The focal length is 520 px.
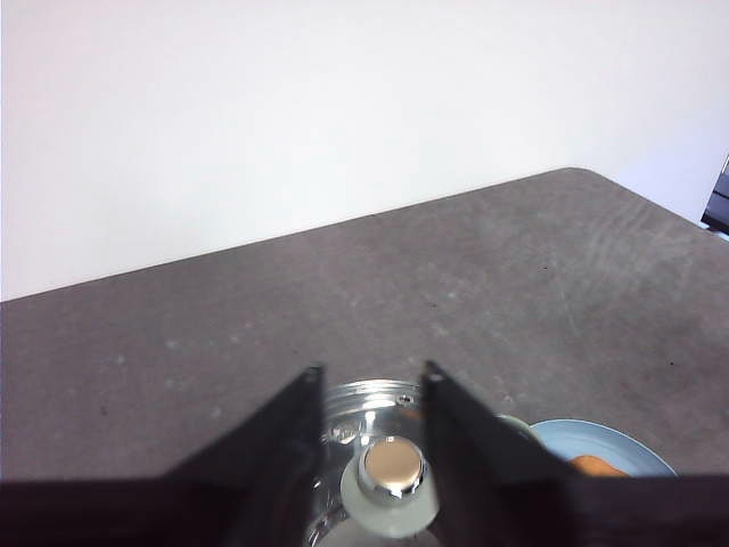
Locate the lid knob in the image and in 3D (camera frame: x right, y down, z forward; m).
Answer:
(390, 472), at (0.011, 0.127, 0.333)

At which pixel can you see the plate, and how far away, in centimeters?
(581, 438), 57.8 centimeters

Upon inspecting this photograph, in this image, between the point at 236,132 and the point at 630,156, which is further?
the point at 630,156

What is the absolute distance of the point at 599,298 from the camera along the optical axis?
31.24 inches

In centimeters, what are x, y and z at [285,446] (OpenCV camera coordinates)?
(-1.5, 3.0, 8.9)

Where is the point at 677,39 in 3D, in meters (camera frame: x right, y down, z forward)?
(0.624, -0.483, 1.063)

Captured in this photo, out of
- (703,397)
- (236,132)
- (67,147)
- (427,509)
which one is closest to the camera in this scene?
(427,509)

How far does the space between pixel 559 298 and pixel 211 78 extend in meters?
0.600

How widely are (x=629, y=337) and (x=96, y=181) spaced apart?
2.545ft

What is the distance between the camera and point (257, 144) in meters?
0.804

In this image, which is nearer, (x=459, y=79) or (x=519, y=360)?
(x=519, y=360)

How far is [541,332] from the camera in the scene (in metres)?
0.730

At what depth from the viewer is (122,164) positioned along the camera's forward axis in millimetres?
731

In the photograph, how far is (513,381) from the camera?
656 mm

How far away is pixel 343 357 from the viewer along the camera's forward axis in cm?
68.4

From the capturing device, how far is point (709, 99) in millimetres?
1223

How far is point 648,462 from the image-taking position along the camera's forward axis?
0.550m

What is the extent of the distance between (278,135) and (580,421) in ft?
1.922

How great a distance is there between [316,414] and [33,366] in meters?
0.691
